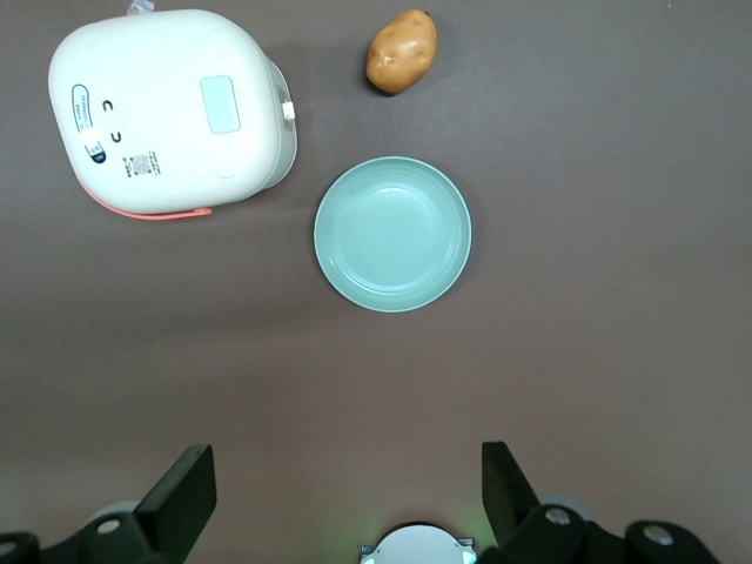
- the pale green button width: 1.0 in.
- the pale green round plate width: 7.8 in.
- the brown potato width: 3.6 in.
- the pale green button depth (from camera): 14.7 in.
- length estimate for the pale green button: 1.7 in.
